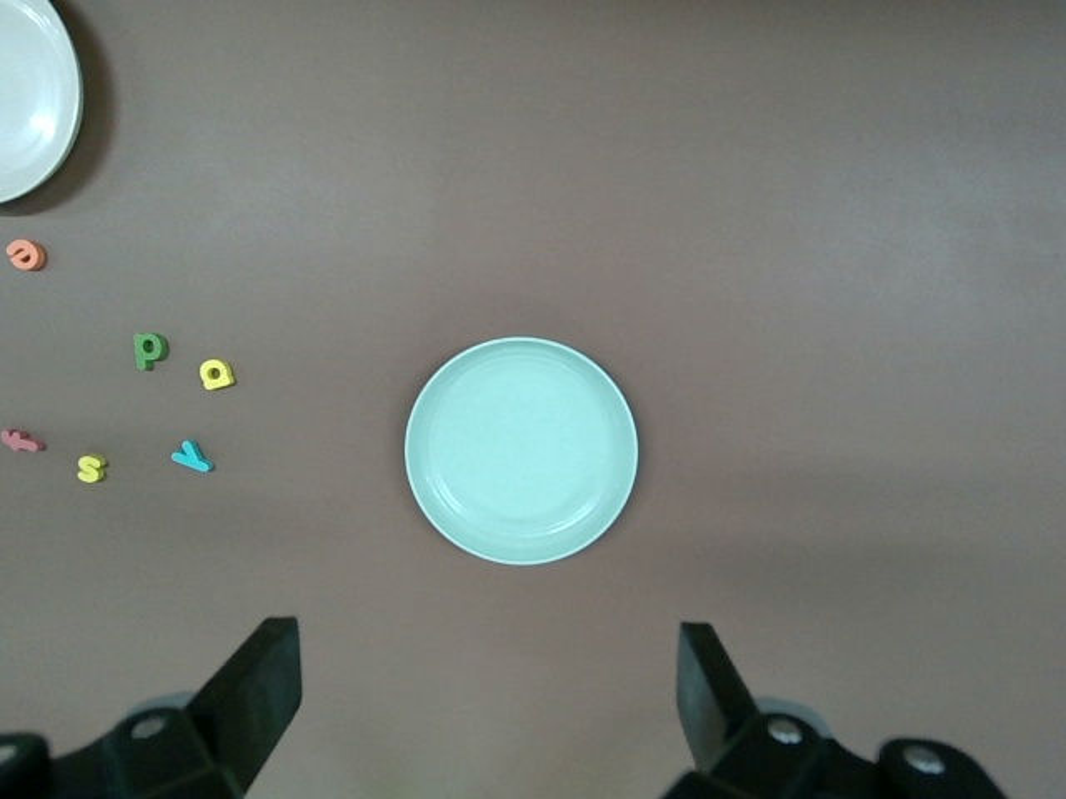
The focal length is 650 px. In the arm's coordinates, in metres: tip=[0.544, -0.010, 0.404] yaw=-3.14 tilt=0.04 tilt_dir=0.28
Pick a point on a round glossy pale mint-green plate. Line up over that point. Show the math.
Round glossy pale mint-green plate: at (520, 428)
Spot straight below the gripper: (537, 412)
Gap right in the picture ~ -0.015 m
Gap up in the picture ~ -0.015 m
Picture right, in the arm's axes = (cos(yaw), sin(yaw)) = (cos(-3.14), sin(-3.14)) = (-1.000, -0.002)
Picture up, in the arm's axes = (-sin(yaw), cos(yaw)) = (0.002, -1.000)
Move = gap right * picture right + gap up * picture up = -0.015 * (-1.000, -0.002) + (-0.015) * (0.002, -1.000) = (0.015, 0.015) m
New position = tip + move = (0.544, -0.010) + (0.015, 0.015) = (0.559, 0.005) m
Length of the move = sqrt(0.015**2 + 0.015**2) = 0.021 m
Already lined up (within 0.02 m)? 0.021 >= 0.02, so no
